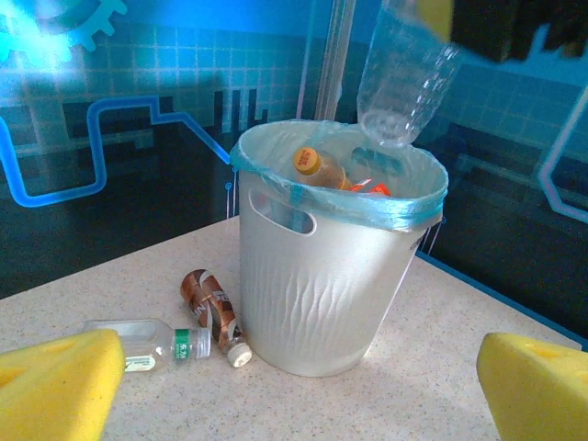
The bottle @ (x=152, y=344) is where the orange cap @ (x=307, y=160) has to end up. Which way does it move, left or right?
left
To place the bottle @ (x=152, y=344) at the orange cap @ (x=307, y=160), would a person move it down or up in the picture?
up
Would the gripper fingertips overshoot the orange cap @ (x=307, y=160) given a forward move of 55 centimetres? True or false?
True.
